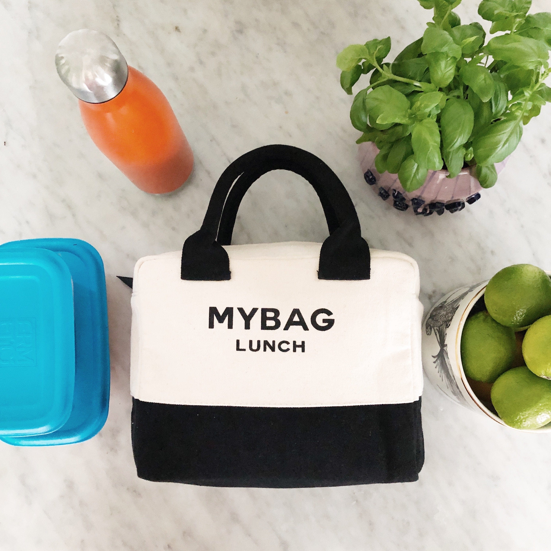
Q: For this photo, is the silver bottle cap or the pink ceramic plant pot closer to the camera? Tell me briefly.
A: That's the silver bottle cap.
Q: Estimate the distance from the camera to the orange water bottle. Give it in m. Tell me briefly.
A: That's 0.448m.
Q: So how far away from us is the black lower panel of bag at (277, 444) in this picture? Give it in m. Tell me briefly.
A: The depth is 0.459m.
